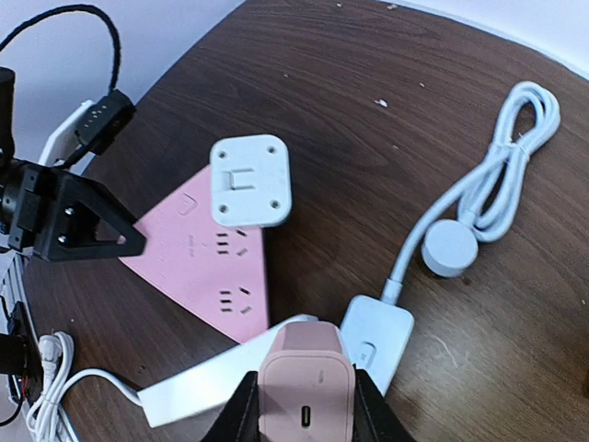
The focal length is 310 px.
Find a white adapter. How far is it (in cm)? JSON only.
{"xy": [250, 181], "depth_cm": 21.4}
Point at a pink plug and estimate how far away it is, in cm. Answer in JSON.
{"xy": [303, 382], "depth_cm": 7.9}
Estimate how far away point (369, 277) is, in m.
0.231
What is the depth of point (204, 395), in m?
0.186
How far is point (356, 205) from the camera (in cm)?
25.7
